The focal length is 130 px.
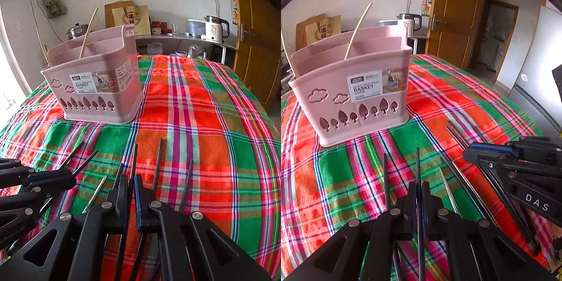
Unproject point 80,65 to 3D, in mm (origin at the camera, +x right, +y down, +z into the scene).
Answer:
(-73, -96, 135)

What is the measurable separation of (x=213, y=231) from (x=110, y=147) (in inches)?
6.03

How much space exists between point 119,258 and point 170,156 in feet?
0.42

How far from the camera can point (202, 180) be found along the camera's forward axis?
13.4cm

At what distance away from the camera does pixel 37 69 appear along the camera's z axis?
923 millimetres

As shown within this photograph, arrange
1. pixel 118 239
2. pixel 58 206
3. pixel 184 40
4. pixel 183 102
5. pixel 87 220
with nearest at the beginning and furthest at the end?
pixel 87 220, pixel 118 239, pixel 58 206, pixel 183 102, pixel 184 40

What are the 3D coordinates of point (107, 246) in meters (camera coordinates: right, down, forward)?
(-0.030, 0.105, 0.098)

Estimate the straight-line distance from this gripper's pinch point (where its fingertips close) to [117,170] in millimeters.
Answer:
32

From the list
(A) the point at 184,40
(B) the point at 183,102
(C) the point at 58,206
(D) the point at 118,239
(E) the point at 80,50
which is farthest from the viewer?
(A) the point at 184,40

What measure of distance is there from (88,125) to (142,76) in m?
0.19

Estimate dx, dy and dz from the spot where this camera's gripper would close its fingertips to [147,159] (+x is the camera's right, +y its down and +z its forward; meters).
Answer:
(0.018, -0.019, 0.031)

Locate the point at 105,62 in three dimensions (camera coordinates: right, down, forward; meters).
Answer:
(-0.038, -0.089, 0.129)

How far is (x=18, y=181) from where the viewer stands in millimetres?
92

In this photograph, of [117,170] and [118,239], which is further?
[117,170]

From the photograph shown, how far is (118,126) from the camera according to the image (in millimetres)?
196

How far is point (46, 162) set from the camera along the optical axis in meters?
0.17

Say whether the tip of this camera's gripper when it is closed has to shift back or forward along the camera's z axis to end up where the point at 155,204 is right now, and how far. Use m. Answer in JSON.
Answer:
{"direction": "back", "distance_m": 0.048}

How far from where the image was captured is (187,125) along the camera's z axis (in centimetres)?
18.5

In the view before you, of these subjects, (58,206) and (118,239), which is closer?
(118,239)

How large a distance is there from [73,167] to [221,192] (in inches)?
7.35

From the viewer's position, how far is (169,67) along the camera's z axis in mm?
346

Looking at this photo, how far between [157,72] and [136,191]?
1.049 ft

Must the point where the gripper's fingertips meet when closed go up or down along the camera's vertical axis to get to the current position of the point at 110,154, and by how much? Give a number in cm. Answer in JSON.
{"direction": "up", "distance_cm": 2.2}

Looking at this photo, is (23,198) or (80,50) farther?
(80,50)

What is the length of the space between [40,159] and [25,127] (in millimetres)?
146

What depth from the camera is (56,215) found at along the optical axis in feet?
0.39

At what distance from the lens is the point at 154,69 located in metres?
0.33
